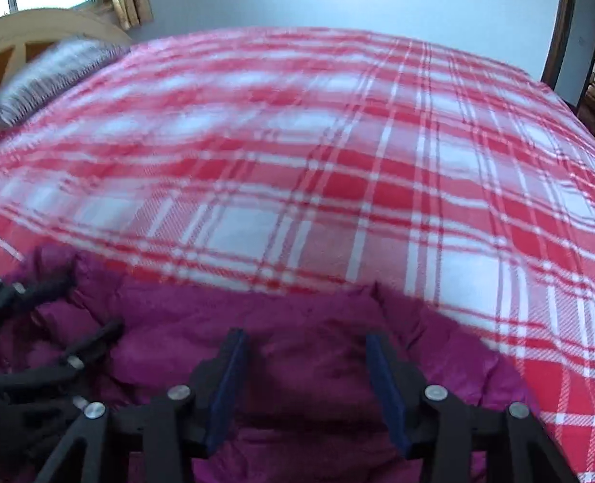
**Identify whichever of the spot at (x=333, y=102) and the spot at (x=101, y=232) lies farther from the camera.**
the spot at (x=333, y=102)

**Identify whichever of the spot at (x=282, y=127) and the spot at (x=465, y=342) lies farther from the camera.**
the spot at (x=282, y=127)

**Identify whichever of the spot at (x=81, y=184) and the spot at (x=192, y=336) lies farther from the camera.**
the spot at (x=81, y=184)

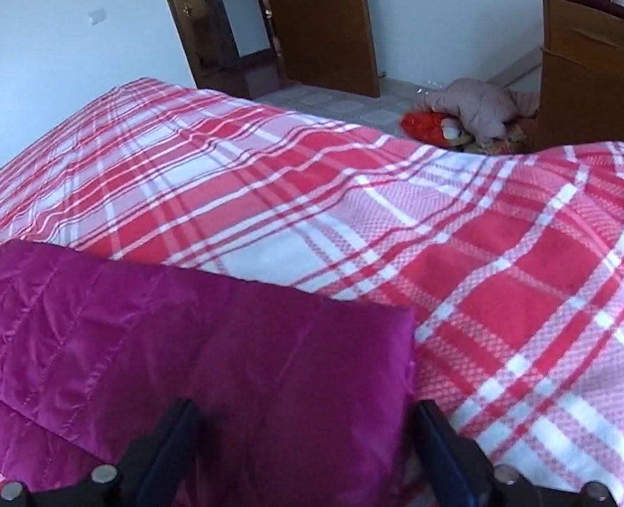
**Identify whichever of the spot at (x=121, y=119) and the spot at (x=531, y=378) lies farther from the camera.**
the spot at (x=121, y=119)

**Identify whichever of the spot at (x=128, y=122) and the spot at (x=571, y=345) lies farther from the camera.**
the spot at (x=128, y=122)

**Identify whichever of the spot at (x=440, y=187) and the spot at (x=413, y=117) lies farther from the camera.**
the spot at (x=413, y=117)

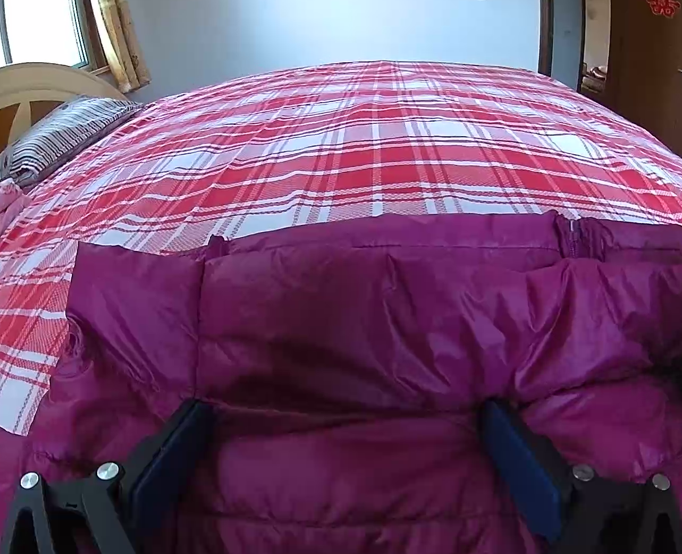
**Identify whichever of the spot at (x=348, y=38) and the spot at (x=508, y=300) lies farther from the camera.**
the spot at (x=348, y=38)

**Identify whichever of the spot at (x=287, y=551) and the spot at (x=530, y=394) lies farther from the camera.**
the spot at (x=530, y=394)

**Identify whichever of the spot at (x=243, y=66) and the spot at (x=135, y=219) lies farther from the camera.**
the spot at (x=243, y=66)

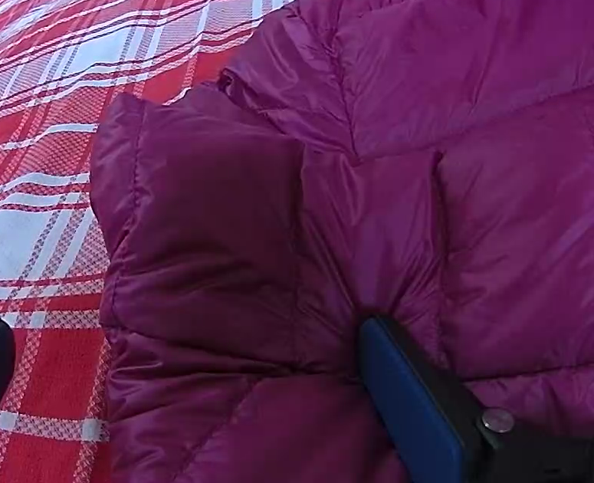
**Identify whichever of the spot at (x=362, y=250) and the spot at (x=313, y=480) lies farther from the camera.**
the spot at (x=362, y=250)

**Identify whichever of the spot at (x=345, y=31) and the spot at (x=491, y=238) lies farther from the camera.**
the spot at (x=345, y=31)

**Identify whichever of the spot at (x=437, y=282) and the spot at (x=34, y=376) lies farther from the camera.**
the spot at (x=34, y=376)

